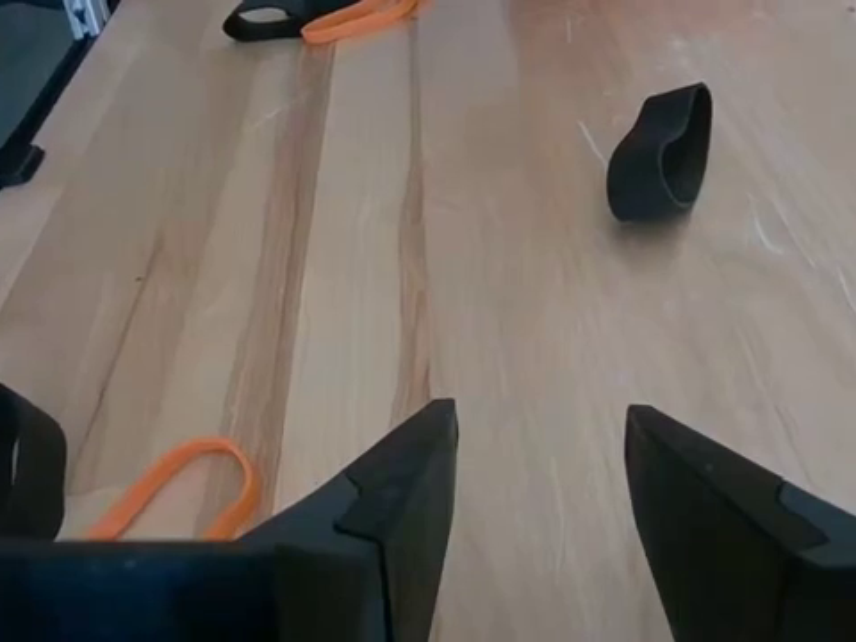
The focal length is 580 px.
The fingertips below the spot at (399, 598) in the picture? no
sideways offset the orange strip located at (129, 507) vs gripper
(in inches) left 4.7
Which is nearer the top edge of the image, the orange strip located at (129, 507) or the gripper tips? the gripper tips
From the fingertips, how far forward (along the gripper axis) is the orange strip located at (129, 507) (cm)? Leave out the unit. 4.5
